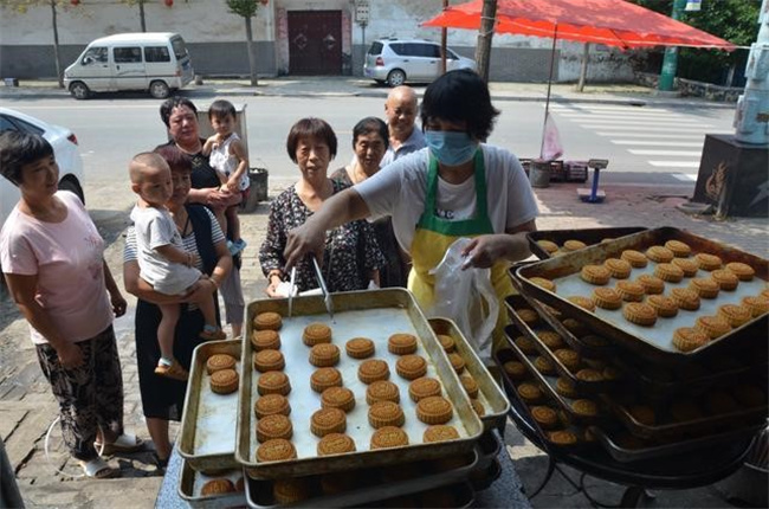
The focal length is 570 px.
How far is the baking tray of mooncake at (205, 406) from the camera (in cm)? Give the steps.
Endpoints: (210, 341), (208, 473)
Real span ≈ 37.6 cm
Span in pixels = √((210 - 208)² + (473 - 341)²) = 132 px
Distance = focal length · real span / span in pixels = 570 · 37.6 / 132 = 162.4 cm
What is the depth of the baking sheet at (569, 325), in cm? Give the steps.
Endpoints: (516, 295), (610, 356)
Real span ≈ 32.4 cm
Span in pixels = √((610 - 516)² + (356 - 295)²) = 112 px
Distance = focal length · real span / span in pixels = 570 · 32.4 / 112 = 164.9 cm
